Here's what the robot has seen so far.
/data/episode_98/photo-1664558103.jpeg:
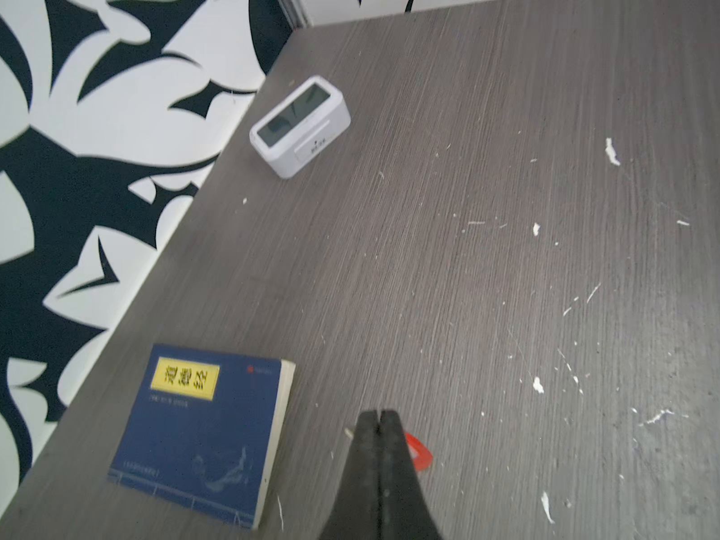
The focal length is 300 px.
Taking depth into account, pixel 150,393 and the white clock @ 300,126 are 34.8 centimetres apart.
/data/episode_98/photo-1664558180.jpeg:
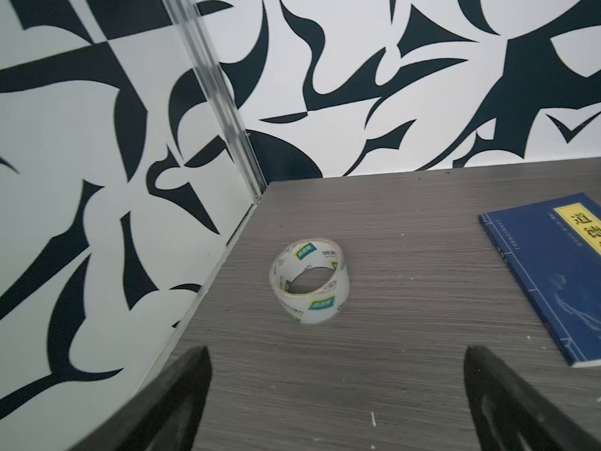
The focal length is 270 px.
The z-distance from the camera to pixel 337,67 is 43.6 centimetres.
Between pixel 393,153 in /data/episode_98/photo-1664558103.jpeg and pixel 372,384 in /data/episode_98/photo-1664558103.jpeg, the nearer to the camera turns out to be pixel 372,384 in /data/episode_98/photo-1664558103.jpeg.
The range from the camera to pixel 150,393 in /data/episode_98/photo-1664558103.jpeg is 35.6 centimetres.
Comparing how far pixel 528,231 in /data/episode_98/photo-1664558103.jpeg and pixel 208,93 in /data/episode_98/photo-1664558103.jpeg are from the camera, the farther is pixel 208,93 in /data/episode_98/photo-1664558103.jpeg.
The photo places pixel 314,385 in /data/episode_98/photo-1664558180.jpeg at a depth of 26.8 centimetres.
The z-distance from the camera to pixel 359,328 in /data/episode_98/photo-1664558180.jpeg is 29.3 centimetres.
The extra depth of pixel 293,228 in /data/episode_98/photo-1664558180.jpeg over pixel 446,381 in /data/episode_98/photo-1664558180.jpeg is 21.9 centimetres.
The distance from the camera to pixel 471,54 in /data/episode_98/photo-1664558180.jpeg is 36.6 centimetres.
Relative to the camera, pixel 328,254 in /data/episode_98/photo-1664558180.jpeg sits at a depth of 34.4 centimetres.
